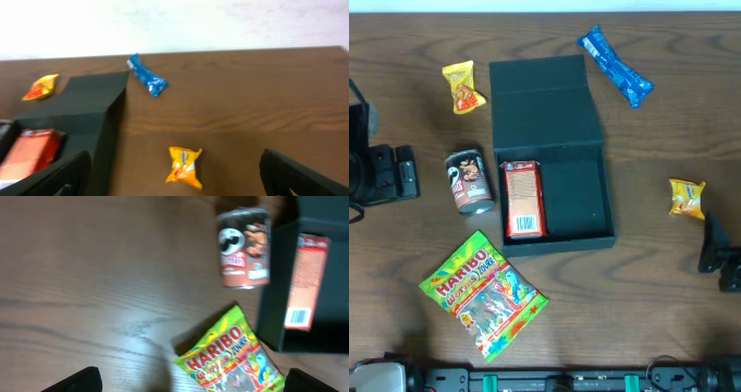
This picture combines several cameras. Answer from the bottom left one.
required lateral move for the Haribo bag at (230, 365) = right
